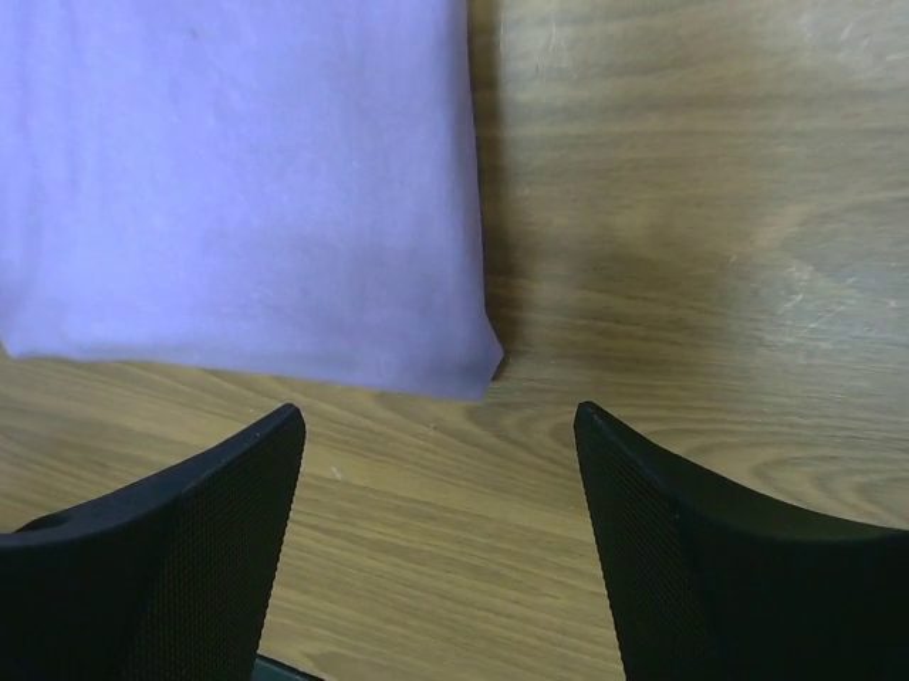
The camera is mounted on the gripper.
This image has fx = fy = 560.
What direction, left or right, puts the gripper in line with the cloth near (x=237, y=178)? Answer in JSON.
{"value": "left"}

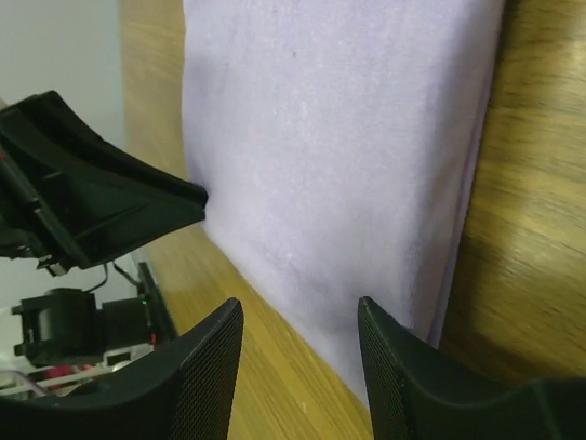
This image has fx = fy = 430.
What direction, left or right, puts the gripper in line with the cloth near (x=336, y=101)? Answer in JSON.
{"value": "right"}

